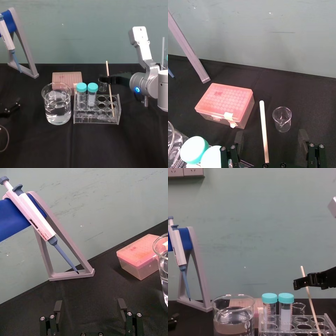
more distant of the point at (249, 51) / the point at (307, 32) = point at (249, 51)
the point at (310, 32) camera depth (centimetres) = 58.6
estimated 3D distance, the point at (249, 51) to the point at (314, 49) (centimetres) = 35.4
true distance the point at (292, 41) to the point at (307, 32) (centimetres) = 8.3
